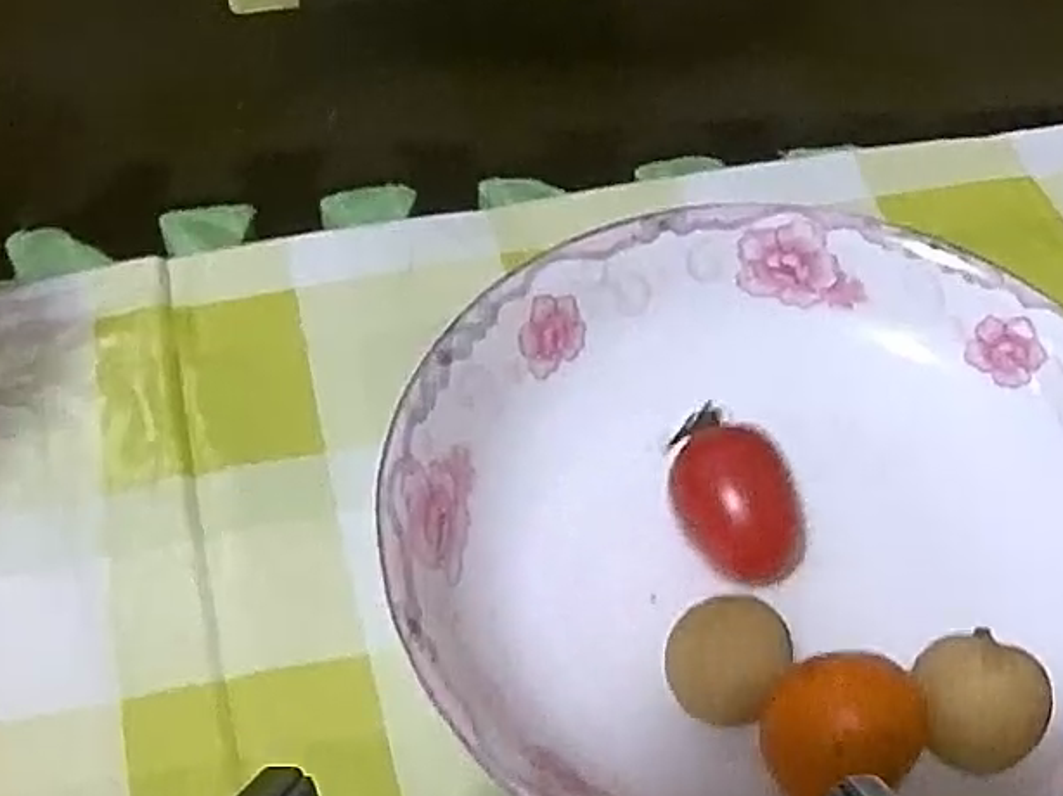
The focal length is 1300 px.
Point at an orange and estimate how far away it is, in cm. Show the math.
Position in the image: (838, 720)
Endpoints: (760, 749), (924, 698)
Span in the image = sqrt((924 - 760)^2 + (749 - 698)^2) = 172 px
True span ≈ 3.2 cm
Distance from the camera = focal length * true span / span in the image = 1300 * 3.2 / 172 = 24.2 cm
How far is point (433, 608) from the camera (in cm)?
25.2
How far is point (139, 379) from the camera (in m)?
0.315
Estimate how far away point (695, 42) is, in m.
0.348
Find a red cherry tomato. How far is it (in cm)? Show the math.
Position in the image: (733, 494)
Endpoints: (679, 524), (786, 470)
Span in the image = sqrt((786 - 679)^2 + (524 - 470)^2) = 120 px
True span ≈ 2.6 cm
Distance from the camera = focal length * true span / span in the image = 1300 * 2.6 / 120 = 28.2 cm
